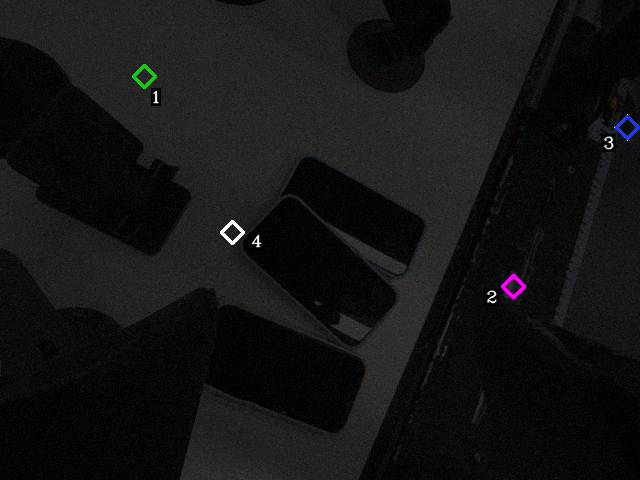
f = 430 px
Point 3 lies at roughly 54.6 cm from the camera.
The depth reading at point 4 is 41.7 cm.
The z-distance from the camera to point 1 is 43.8 cm.
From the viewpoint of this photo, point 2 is 45.9 cm away.
